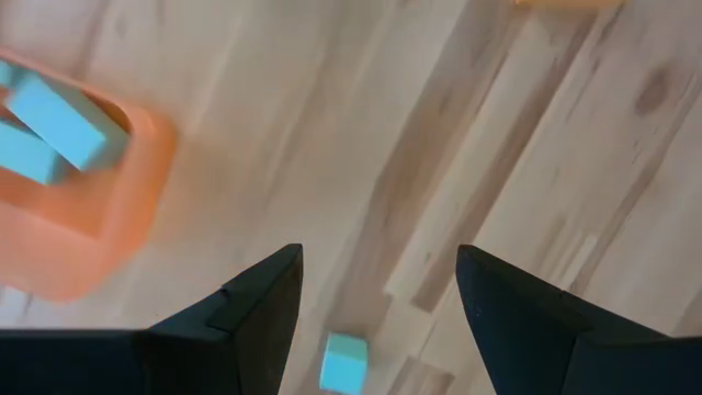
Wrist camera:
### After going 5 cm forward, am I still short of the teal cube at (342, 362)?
Yep.

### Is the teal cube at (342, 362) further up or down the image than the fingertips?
Down.

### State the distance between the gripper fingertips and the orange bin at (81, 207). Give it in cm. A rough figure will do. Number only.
27

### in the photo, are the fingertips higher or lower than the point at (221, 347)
Higher.

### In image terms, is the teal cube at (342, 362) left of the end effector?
Yep.

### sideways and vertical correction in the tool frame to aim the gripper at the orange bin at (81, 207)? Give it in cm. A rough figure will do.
left by 22, down by 4

